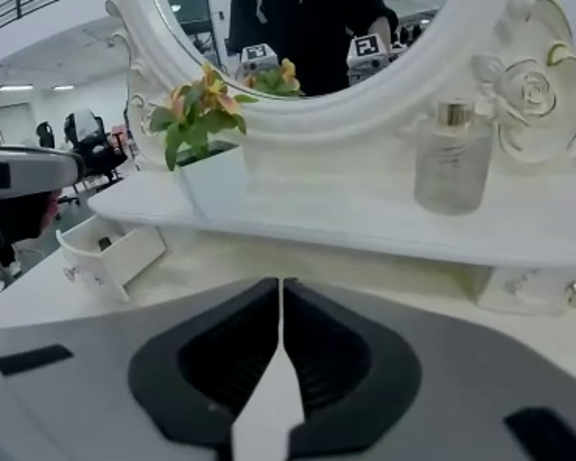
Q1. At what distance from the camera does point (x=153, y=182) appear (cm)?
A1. 36.5

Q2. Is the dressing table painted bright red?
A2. No, the dressing table is white.

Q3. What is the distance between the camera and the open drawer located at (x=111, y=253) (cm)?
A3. 26.2

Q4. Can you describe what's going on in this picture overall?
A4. A gripper is pointed at an ornate white dressing table with a mirror, a shelf and small drawers. A potted plant and a glass bottle stand on the shelf. Office chairs can be seen in the bright room behind it on the left.

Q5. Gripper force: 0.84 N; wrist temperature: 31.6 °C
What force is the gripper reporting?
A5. The gripper is reporting a force of 0.84 N.

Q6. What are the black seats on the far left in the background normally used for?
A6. Sitting at a desk

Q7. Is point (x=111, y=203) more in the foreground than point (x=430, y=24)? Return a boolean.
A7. False

